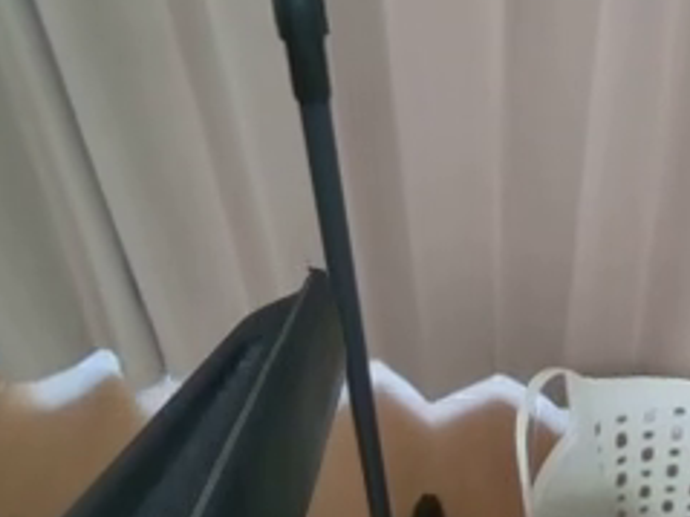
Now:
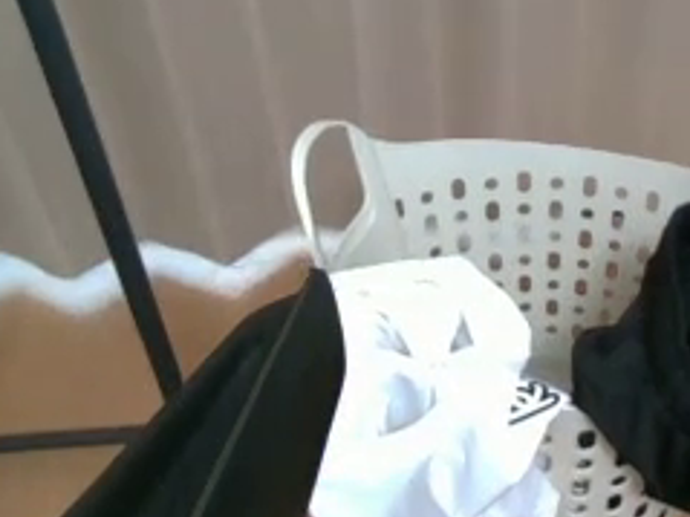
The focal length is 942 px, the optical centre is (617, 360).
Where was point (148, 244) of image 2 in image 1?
[376, 363]
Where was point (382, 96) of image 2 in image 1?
[594, 287]
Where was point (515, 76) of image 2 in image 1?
out of view
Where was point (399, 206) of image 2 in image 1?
[597, 428]
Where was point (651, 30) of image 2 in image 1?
out of view
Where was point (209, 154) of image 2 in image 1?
[440, 316]
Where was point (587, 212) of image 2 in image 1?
out of view
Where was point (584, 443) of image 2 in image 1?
out of view
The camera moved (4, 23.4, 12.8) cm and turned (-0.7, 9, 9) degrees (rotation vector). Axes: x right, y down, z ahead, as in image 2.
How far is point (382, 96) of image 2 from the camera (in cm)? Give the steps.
In image 1: (594, 287)
Lens distortion: small
Corrected for the turn = (594, 287) rotated by (0.7, -9, -9) degrees = (432, 290)
Parallax in y = 290 - 96 = 194 px
Pixels from centre = 290 - 360 = -70 px
Depth = (focal length × move down - pixels from centre × move ahead) / parallax = (942 × 23.4 - (-70) × 12.8) / 194 = (22042.8 - (-896)) / 194 = 22938.8 / 194 = 118.2 cm
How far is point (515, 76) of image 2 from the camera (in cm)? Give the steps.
In image 1: out of view, so can't triangulate
Estimated depth ≈ 117.7 cm
